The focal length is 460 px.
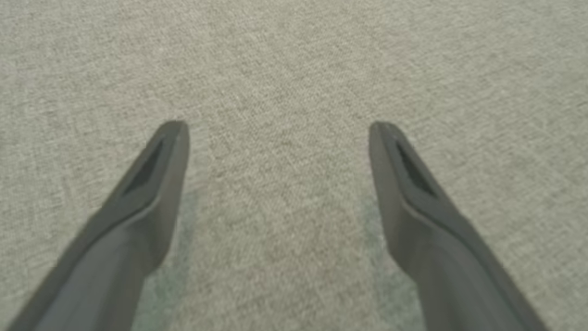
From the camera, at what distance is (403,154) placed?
0.313 ft

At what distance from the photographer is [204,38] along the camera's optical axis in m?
0.165

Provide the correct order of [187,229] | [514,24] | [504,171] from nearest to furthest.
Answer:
[187,229]
[504,171]
[514,24]

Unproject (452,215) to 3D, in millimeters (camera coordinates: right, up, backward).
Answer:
(27, -8, -82)

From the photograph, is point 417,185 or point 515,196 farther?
point 515,196

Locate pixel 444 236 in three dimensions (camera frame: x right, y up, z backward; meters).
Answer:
(0.025, -0.012, -0.078)

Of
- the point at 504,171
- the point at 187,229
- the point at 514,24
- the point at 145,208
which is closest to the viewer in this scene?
the point at 145,208

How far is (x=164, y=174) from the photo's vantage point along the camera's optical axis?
8.7 centimetres

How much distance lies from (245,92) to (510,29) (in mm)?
117

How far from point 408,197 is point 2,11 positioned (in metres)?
0.182

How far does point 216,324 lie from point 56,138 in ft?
0.234

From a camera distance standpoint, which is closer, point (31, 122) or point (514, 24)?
point (31, 122)

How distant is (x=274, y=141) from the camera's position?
131mm

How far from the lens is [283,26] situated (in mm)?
174

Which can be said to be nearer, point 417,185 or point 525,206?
point 417,185

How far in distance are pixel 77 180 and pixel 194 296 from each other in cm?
4.5

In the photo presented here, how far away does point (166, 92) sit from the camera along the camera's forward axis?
0.142 m

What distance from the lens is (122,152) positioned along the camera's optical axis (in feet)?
0.404

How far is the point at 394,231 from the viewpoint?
89 mm

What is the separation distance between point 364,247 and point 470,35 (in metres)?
0.112

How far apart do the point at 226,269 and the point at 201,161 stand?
33mm

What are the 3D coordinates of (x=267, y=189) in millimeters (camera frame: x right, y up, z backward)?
(-7, -6, -119)

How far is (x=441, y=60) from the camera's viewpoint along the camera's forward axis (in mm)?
166
